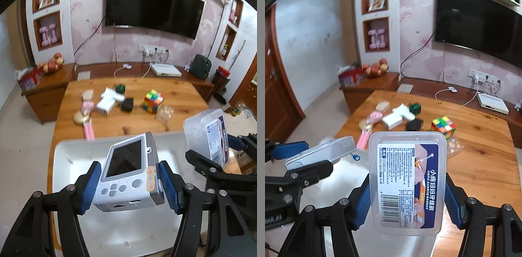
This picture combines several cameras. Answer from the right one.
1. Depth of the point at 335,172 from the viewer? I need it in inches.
Depth: 12.7 inches.
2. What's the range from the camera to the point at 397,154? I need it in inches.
Approximately 3.6 inches.
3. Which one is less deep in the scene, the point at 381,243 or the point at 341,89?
The point at 381,243 is nearer the lens.
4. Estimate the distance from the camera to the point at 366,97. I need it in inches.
Somewhere near 44.3 inches.
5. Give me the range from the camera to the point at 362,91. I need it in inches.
Somewhere near 43.0 inches.
